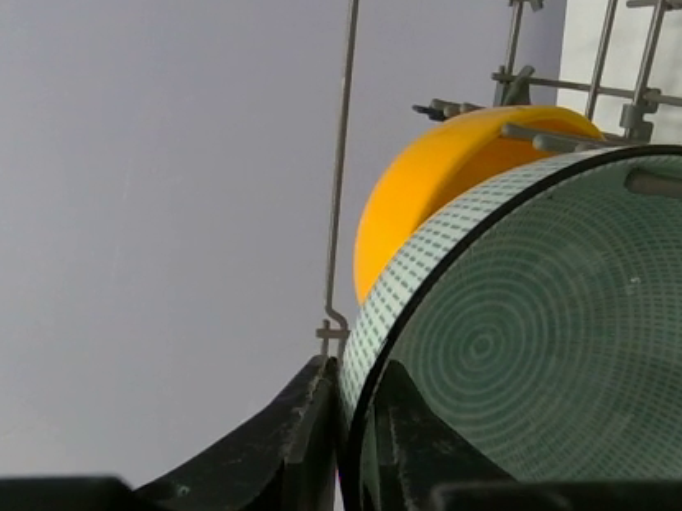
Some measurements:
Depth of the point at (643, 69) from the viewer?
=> 26.9 cm
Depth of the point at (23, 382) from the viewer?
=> 49.1 cm
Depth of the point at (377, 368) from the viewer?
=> 11.1 cm
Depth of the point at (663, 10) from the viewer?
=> 26.1 cm
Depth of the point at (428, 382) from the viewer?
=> 15.8 cm
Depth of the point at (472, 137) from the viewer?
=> 19.3 cm
